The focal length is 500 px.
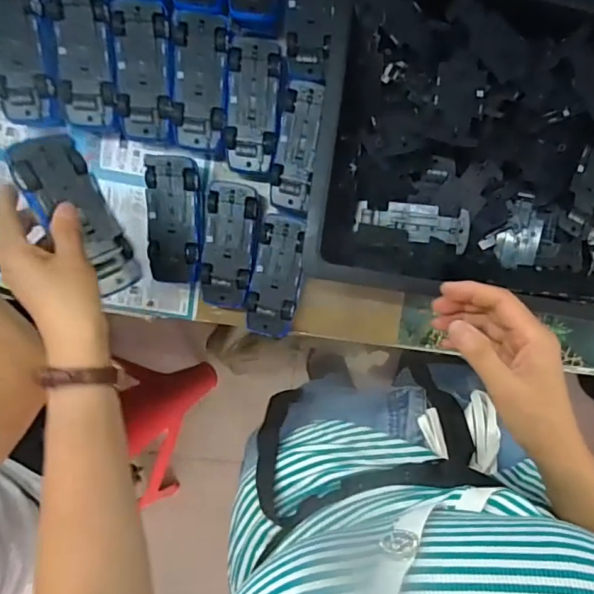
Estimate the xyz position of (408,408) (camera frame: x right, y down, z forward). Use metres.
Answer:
(0.096, 0.095, 0.409)

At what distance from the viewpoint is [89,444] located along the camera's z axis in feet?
1.275

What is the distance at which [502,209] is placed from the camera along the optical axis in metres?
0.538

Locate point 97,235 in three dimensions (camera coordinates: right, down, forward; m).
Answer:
(-0.164, -0.049, 0.481)

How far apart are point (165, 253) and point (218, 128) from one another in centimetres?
14.2

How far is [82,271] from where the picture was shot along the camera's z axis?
42.9 centimetres

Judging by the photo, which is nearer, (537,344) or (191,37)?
(537,344)

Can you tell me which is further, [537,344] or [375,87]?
[375,87]

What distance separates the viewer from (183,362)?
4.367 feet

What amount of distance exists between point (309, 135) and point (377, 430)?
0.326 meters

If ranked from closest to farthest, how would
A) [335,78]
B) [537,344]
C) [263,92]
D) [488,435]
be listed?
[537,344] < [488,435] < [335,78] < [263,92]

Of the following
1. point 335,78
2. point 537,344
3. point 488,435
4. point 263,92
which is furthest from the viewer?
point 263,92

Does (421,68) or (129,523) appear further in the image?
(421,68)

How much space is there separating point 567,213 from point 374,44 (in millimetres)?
261

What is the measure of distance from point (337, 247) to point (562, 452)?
0.312m

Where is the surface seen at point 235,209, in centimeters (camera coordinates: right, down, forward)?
(-5.9, -8.9, 56.7)

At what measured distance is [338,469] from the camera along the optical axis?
0.381m

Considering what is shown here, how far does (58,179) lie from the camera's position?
1.518 ft

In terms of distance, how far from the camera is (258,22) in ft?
1.860

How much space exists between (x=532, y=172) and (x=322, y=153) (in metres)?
0.220

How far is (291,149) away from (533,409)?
380 mm

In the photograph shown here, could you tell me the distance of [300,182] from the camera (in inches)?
22.23

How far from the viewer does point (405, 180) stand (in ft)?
1.757
